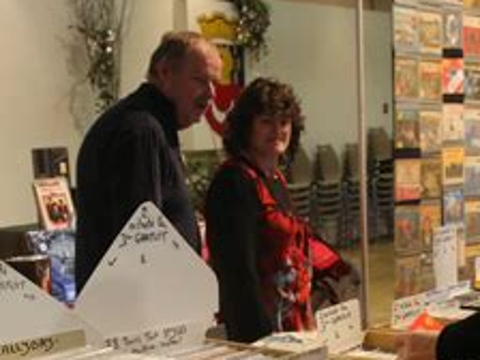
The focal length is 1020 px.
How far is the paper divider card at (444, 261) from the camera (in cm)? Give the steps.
Endpoints: (446, 224), (446, 289)
Real size ~ 18.4 cm
Size in pixels = 289 - 224 = 65 px
Distance = focal length * real size / size in pixels = 1020 * 18.4 / 65 = 288.7 cm
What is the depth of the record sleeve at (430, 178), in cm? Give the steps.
Endpoints: (431, 157), (432, 198)
Real size ~ 15.8 cm
Size in pixels = sqrt((432 - 431)**2 + (198 - 157)**2) = 41 px
Distance = focal length * real size / size in pixels = 1020 * 15.8 / 41 = 393.1 cm
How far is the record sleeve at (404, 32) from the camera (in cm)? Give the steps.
Endpoints: (405, 7), (406, 51)
Real size ~ 16.0 cm
Size in pixels = sqrt((406 - 405)**2 + (51 - 7)**2) = 44 px
Distance = focal length * real size / size in pixels = 1020 * 16.0 / 44 = 370.9 cm
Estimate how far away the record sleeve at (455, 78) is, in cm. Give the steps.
Endpoints: (453, 58), (453, 94)
Real size ~ 14.1 cm
Size in pixels = 94 - 58 = 36 px
Distance = focal length * real size / size in pixels = 1020 * 14.1 / 36 = 399.5 cm
